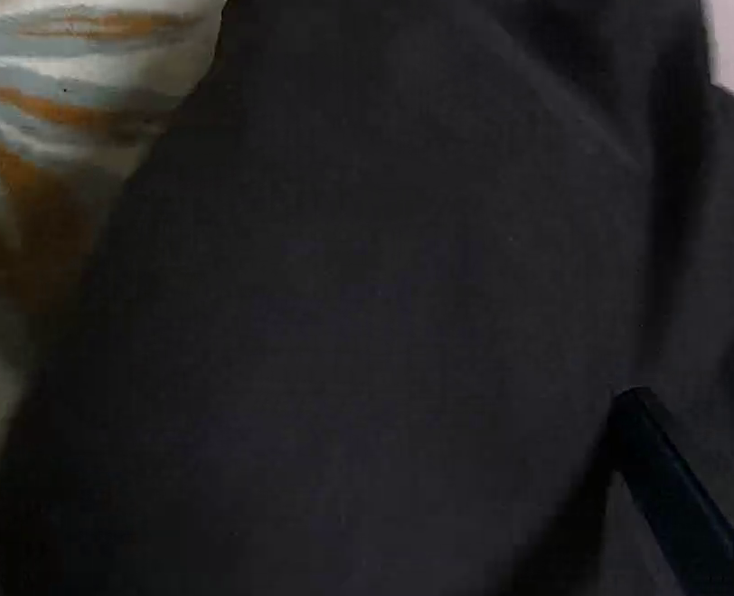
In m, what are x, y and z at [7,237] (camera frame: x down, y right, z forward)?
(-0.011, -0.079, 0.103)

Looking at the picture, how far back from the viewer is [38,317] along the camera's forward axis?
4.02 inches

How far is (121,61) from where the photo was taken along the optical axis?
0.457 ft

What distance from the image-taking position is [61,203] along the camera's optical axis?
0.377ft

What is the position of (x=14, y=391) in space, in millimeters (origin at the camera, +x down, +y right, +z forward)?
(20, -69, 93)

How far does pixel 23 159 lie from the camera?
0.112m

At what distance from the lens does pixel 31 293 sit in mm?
103

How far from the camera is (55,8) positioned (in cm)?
12.8

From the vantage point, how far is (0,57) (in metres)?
0.113

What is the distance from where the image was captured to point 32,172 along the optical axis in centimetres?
11.2

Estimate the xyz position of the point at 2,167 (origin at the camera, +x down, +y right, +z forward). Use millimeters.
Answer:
(-28, -86, 107)

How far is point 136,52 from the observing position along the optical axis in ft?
0.473
